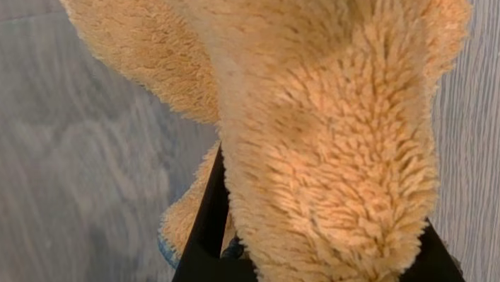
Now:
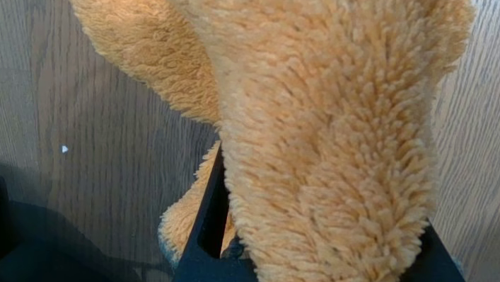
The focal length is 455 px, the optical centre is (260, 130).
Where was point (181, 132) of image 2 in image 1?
out of view
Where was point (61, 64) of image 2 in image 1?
out of view
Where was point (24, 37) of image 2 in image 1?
out of view
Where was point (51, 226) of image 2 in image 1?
out of view
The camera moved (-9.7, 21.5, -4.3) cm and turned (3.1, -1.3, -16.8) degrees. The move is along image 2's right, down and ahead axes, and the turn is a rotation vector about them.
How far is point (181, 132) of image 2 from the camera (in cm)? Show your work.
Same point in image 1: out of view, so can't triangulate
Depth by eye ≈ 47.7 cm
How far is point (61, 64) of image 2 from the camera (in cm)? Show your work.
Same point in image 1: out of view, so can't triangulate
Depth by eye ≈ 45.7 cm
